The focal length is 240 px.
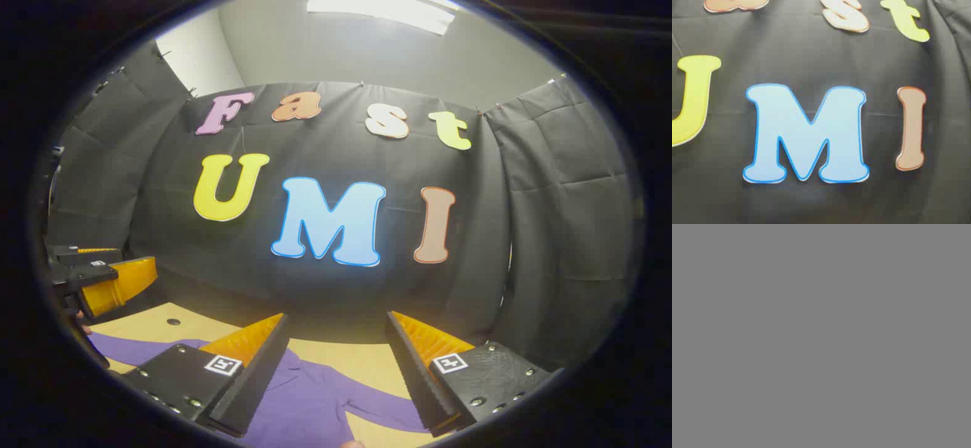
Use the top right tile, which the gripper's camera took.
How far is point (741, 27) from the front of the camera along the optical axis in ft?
2.633

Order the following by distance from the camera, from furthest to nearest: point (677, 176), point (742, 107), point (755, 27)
1. point (755, 27)
2. point (742, 107)
3. point (677, 176)

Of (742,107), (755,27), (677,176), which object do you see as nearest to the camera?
(677,176)

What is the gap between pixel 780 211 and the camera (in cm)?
65.3

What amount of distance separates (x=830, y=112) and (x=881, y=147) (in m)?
0.231

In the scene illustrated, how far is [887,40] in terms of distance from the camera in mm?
963

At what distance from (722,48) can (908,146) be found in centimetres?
78.0

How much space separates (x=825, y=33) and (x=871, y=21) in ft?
0.855

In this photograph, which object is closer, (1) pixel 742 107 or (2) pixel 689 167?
(2) pixel 689 167

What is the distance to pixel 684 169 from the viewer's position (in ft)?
1.948

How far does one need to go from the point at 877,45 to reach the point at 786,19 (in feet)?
1.249

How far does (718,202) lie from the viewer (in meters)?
0.598

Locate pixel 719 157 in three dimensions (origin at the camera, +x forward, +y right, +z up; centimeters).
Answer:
(63.9, -29.4, -15.2)

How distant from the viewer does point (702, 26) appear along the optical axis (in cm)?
77.4

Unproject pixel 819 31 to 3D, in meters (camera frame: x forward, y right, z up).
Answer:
(0.870, 0.016, 0.343)

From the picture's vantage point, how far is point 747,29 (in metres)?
0.804

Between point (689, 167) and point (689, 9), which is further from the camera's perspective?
point (689, 9)

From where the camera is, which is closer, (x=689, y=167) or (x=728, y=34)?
(x=689, y=167)

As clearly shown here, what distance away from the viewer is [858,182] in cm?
76.1

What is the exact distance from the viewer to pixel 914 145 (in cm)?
86.3

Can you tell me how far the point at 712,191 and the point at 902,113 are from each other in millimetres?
731

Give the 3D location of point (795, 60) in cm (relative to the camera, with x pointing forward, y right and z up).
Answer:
(80.5, -7.9, 20.1)

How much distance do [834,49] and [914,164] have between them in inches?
21.89
